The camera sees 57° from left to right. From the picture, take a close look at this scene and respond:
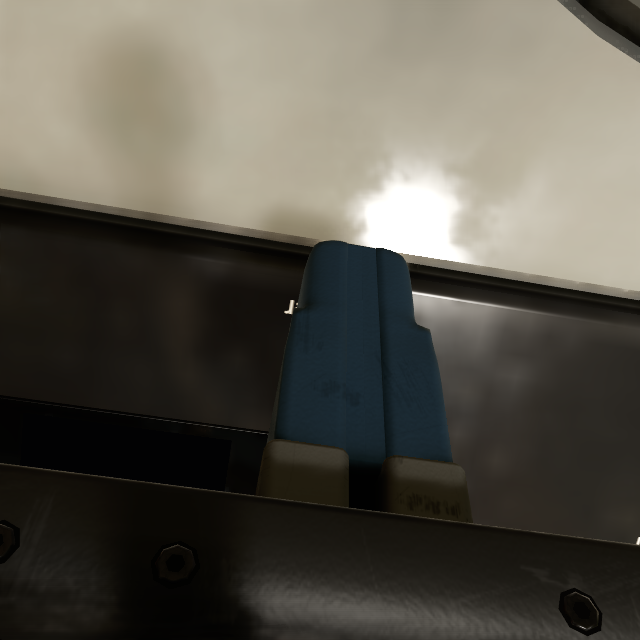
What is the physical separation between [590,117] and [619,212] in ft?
0.093

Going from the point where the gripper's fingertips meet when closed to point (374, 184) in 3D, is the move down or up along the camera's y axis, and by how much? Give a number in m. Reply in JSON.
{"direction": "up", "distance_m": 0.036}

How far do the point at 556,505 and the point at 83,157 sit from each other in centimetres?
17.4

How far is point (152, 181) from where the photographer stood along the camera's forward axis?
0.161m

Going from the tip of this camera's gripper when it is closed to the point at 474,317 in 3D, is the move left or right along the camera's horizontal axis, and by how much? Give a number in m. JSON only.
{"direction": "right", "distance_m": 0.040}

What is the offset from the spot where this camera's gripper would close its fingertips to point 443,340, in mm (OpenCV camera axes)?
(31, 8, 40)

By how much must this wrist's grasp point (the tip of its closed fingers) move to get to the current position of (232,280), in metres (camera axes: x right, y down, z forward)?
(-0.030, -0.009, 0.033)

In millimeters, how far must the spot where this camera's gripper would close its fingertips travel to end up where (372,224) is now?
45

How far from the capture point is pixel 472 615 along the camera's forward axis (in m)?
0.061

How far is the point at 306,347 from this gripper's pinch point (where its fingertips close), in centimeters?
3.9

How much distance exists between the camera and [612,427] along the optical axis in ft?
0.591

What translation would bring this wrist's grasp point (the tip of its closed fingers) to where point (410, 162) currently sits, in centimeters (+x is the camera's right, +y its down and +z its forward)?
(2.0, -4.2, 3.2)

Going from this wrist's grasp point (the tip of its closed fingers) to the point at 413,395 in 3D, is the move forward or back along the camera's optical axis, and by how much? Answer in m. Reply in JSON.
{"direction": "back", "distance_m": 0.041}

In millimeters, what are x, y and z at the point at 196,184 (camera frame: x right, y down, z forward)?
(-34, -37, 162)

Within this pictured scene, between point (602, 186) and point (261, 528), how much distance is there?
0.487ft

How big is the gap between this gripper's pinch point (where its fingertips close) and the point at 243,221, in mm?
50

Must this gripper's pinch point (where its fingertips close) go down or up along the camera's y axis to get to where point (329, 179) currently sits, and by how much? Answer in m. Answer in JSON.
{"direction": "up", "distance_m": 0.037}

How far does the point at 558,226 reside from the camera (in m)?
0.170

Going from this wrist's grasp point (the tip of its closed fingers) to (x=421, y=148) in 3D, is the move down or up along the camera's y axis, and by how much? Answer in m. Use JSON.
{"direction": "up", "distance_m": 0.046}

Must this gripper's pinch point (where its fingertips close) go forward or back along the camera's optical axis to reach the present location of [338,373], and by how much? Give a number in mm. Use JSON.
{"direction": "back", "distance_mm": 41}
